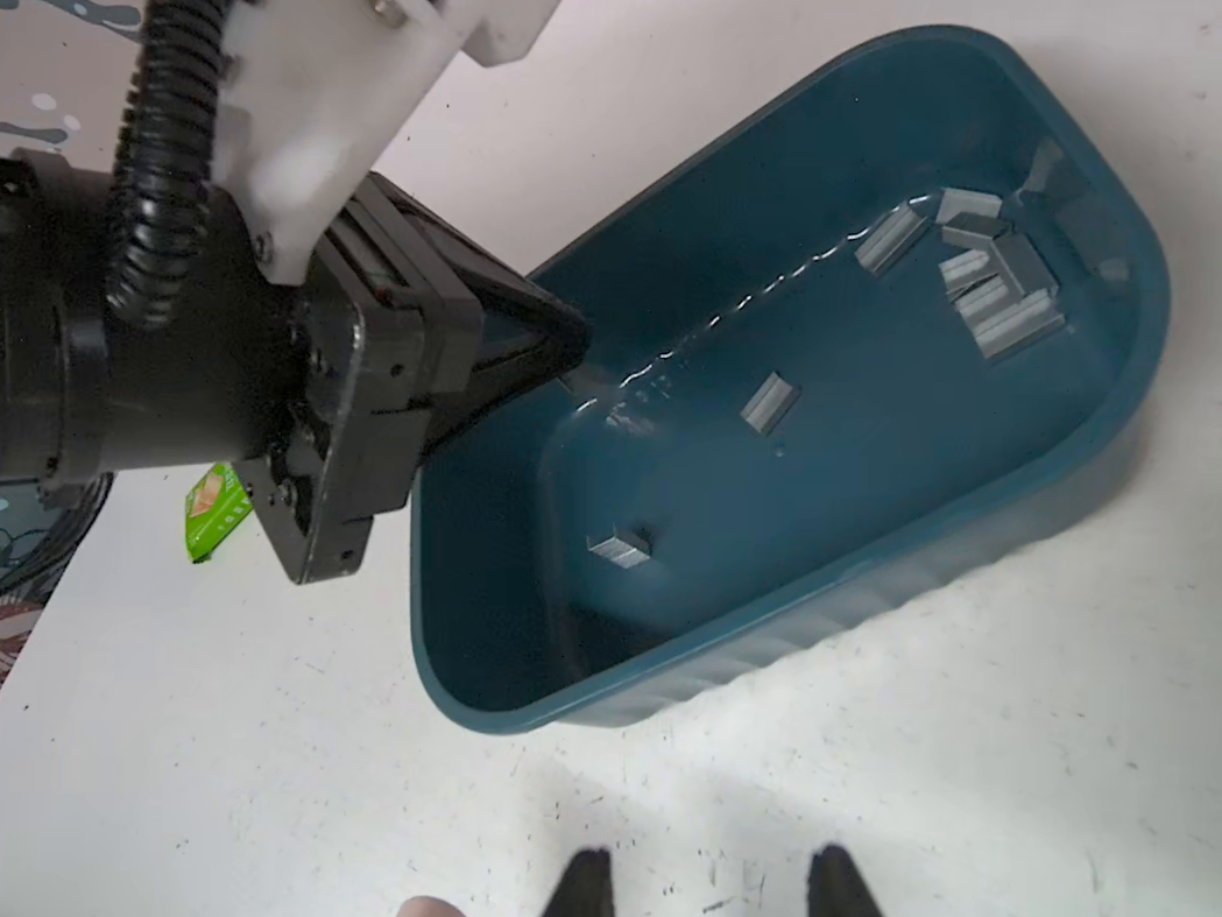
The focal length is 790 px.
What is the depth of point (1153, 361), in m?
0.173
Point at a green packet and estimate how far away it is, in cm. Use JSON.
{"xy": [217, 513], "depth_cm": 47.4}
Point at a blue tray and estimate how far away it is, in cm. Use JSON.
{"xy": [939, 455], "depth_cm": 25.8}
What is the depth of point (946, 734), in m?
0.226
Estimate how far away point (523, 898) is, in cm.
27.6
